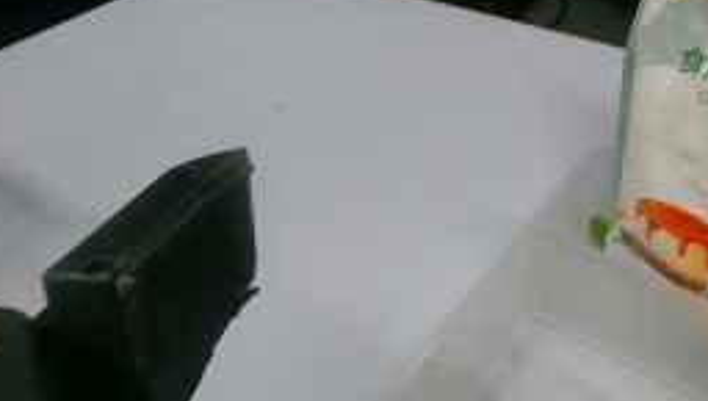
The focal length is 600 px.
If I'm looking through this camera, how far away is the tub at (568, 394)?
25.8 cm
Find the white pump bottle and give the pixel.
There isn't a white pump bottle in this view.
